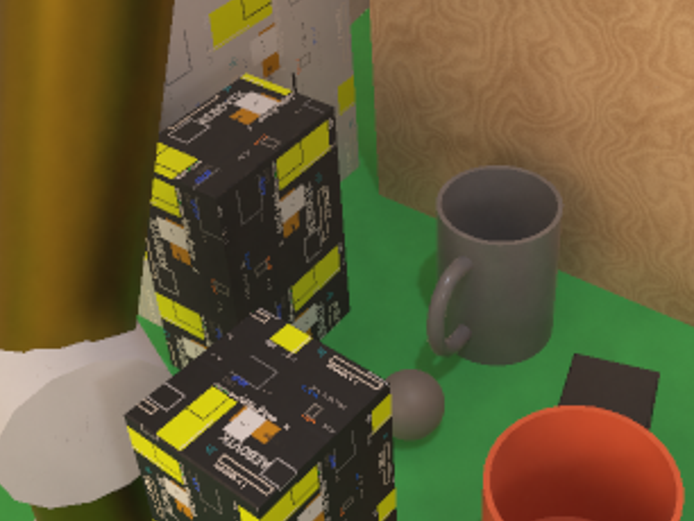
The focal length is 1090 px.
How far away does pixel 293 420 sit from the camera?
0.394 metres

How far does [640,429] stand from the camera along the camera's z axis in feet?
1.677

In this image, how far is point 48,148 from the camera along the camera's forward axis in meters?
0.378

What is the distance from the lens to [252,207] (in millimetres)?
577

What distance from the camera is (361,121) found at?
868 millimetres

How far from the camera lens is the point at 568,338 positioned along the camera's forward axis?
0.679 metres

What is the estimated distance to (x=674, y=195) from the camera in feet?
2.063

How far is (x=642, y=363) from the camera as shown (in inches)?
25.97
